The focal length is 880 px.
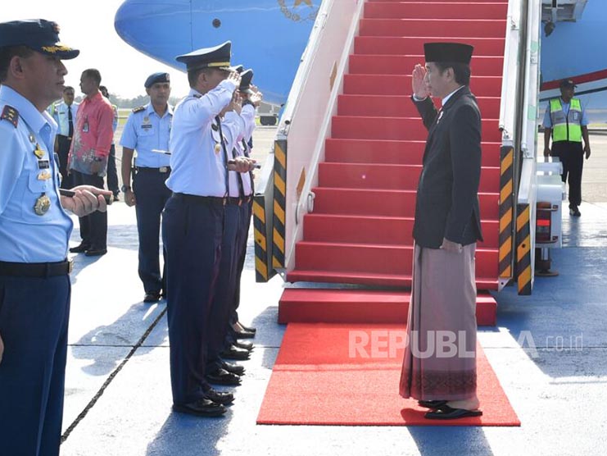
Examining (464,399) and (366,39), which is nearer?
(464,399)

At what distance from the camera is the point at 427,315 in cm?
412

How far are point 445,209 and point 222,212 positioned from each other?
107cm

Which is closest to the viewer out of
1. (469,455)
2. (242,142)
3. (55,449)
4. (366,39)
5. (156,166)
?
(55,449)

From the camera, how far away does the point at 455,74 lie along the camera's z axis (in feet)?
13.4

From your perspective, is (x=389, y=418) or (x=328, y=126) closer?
(x=389, y=418)

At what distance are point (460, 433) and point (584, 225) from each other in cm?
720

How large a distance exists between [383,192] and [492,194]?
83cm

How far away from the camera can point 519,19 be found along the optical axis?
23.9 feet

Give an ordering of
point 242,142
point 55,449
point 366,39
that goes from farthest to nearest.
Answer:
point 366,39
point 242,142
point 55,449

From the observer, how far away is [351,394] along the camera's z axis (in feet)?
14.4

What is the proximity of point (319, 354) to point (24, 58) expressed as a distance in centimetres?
295

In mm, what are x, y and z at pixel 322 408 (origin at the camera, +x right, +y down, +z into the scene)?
(90, 863, 4204)

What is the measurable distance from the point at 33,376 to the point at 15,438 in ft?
0.63

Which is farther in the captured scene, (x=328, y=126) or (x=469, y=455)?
(x=328, y=126)

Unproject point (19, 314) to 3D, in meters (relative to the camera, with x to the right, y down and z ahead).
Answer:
(-0.83, 0.25, 2.57)

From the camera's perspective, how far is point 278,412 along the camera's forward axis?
4144 mm

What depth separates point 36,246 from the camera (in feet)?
8.43

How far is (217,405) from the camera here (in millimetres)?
4147

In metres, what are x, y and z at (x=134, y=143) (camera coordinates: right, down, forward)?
(-1.28, -0.63, 6.62)

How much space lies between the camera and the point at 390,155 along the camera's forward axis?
23.9 ft

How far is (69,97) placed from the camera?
39.4 ft

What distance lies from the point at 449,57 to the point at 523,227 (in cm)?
192
